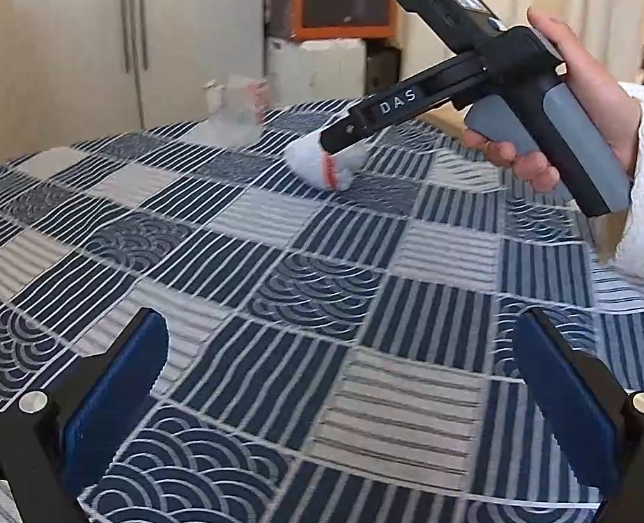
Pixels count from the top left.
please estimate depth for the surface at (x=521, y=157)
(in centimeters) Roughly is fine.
25 cm
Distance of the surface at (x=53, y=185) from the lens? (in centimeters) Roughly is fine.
39 cm
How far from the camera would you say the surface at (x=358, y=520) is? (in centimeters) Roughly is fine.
16 cm
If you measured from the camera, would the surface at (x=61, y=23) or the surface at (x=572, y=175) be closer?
the surface at (x=572, y=175)
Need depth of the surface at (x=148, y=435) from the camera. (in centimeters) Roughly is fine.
19 cm
